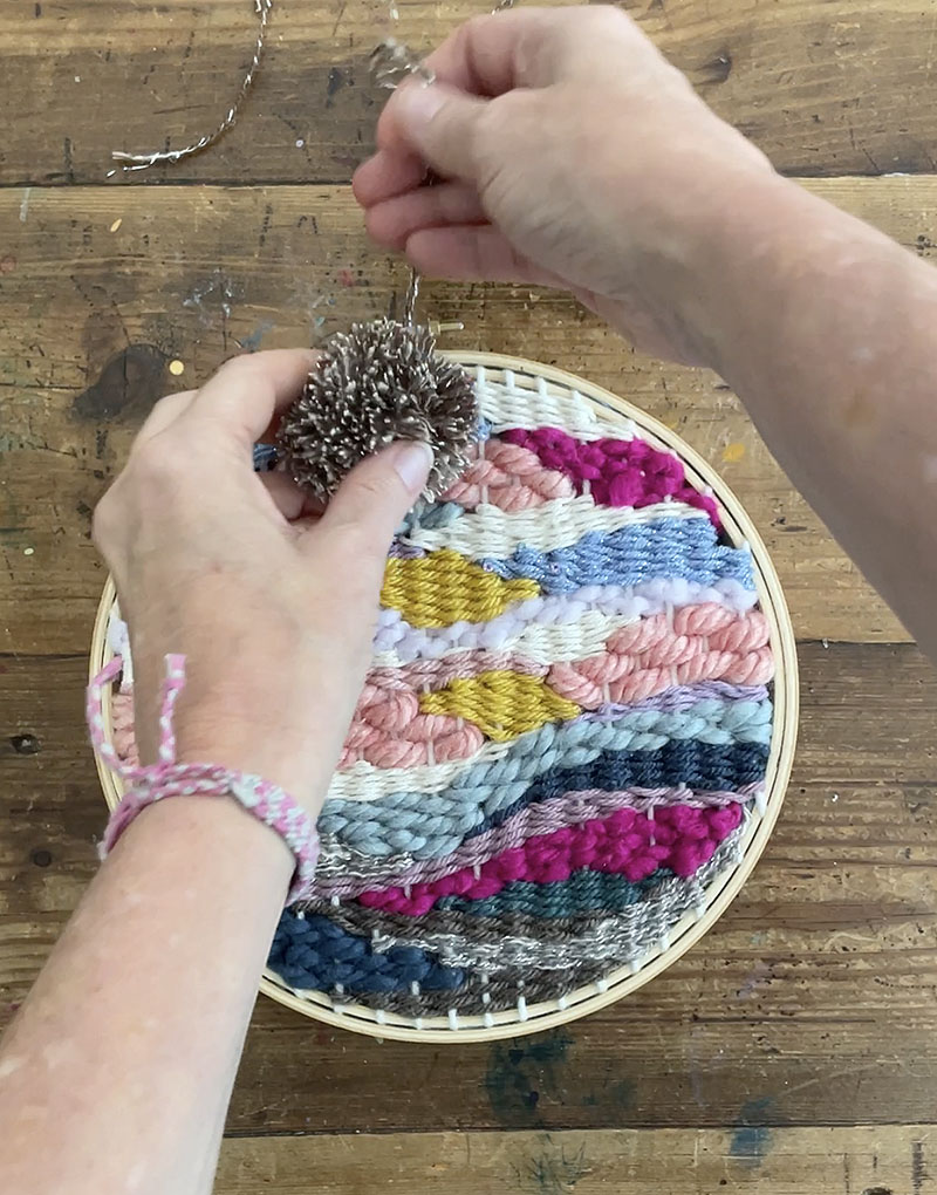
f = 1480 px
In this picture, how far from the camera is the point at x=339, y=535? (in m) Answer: 0.396 m.
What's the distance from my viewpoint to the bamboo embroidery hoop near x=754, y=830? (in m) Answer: 0.461 m.
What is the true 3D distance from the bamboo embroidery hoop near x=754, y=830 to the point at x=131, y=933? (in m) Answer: 0.207 m.
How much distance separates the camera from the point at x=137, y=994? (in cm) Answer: 33.1 cm.
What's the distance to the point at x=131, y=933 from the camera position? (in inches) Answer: 13.3 in.
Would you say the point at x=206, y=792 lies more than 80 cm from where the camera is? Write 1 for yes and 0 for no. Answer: 0
